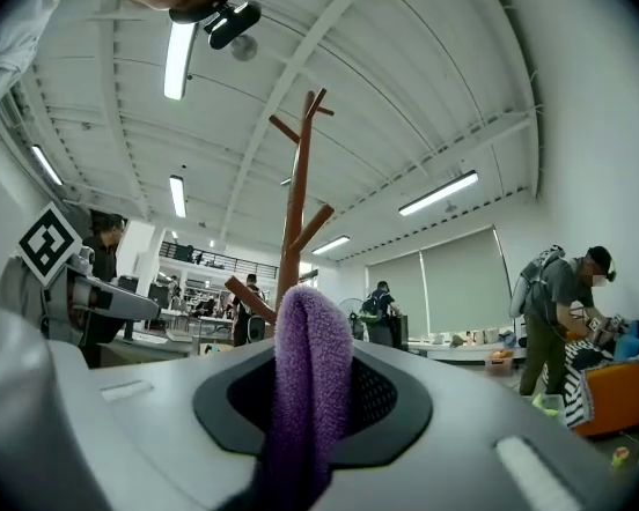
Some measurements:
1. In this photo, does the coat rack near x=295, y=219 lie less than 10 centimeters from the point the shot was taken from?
no
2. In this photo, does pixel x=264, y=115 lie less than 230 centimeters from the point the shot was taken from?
yes
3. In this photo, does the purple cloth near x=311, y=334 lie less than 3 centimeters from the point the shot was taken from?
no
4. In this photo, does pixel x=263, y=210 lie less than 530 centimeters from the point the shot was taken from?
yes
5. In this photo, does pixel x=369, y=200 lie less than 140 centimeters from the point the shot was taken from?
no
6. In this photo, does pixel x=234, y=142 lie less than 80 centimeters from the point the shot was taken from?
no
